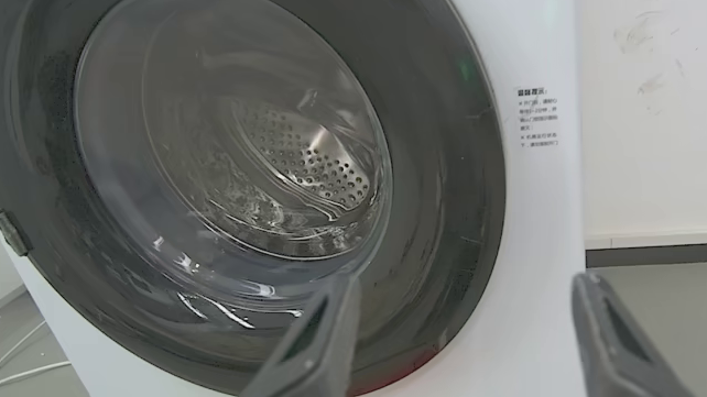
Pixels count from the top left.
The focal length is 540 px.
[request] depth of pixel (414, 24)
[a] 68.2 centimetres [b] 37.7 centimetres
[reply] [b]
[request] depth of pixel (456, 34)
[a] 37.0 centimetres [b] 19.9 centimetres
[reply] [a]
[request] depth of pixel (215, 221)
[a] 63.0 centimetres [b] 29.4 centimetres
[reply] [a]
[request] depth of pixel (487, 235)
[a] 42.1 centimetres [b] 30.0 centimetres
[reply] [a]
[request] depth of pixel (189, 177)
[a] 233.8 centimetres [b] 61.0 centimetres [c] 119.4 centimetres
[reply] [b]
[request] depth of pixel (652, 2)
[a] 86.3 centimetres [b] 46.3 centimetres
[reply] [a]
